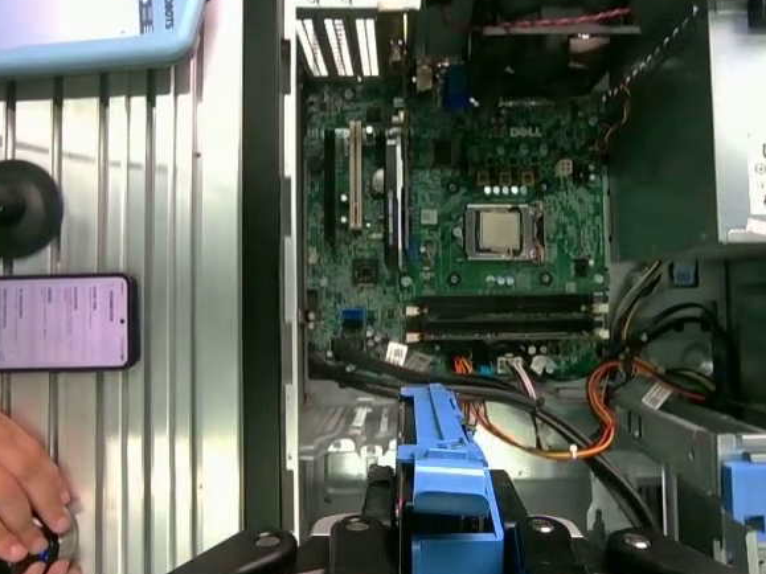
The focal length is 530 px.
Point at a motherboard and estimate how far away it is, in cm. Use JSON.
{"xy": [457, 233], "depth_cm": 42.0}
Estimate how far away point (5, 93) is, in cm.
43.8
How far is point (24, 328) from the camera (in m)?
0.420
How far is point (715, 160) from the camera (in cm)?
29.0
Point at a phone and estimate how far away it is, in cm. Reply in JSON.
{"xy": [60, 322], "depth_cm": 42.0}
